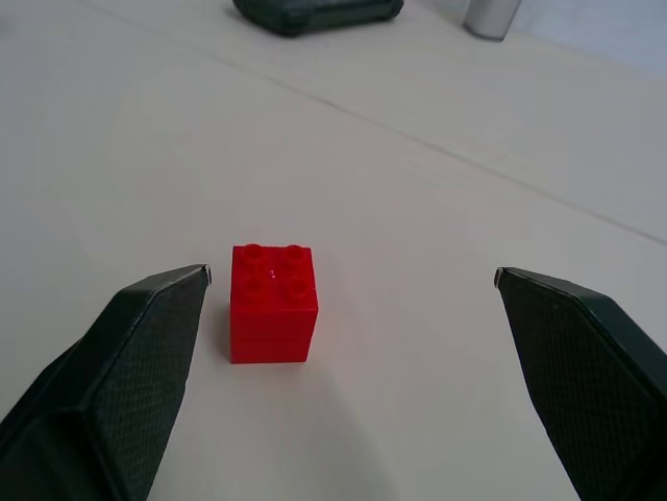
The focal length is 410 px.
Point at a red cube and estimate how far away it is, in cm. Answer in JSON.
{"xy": [273, 304], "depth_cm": 14.1}
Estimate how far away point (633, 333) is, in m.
0.064
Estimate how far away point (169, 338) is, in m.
0.076
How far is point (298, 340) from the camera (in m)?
0.154
